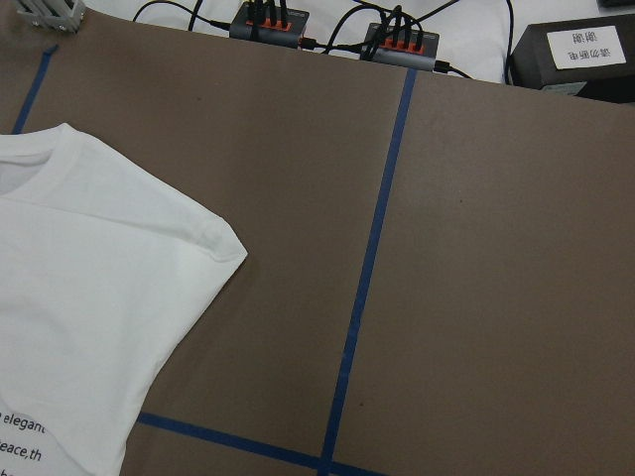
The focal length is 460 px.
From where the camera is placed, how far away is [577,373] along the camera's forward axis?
40.8 centimetres

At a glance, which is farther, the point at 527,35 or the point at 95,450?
the point at 527,35

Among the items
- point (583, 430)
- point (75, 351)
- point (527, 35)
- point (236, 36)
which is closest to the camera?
point (583, 430)

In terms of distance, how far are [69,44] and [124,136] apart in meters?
0.14

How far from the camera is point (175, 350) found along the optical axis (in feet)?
1.41

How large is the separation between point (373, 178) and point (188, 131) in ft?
0.66

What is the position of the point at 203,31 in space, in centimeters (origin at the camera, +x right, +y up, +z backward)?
(-15.5, 27.8, -62.1)

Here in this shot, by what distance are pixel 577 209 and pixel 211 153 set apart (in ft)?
1.21

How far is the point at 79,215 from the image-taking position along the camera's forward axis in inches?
18.32

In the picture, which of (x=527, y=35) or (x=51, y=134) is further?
(x=527, y=35)

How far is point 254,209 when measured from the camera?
46.0 cm

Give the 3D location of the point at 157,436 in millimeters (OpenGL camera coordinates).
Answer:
(-145, -180, -411)

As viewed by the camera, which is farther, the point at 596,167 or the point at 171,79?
the point at 171,79

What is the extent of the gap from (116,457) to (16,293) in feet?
0.62

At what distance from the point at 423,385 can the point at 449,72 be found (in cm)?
40.1

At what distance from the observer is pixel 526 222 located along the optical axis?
444 mm

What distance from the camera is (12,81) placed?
0.51 meters

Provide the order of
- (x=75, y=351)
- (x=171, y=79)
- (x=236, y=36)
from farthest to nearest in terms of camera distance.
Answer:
(x=236, y=36)
(x=171, y=79)
(x=75, y=351)

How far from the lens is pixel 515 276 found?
1.416 ft

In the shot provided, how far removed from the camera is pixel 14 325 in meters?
0.44

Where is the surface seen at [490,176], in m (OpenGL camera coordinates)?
(0.171, 0.060, -0.457)

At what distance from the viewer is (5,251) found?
1.505ft

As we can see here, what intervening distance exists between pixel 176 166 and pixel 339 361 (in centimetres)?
25.7
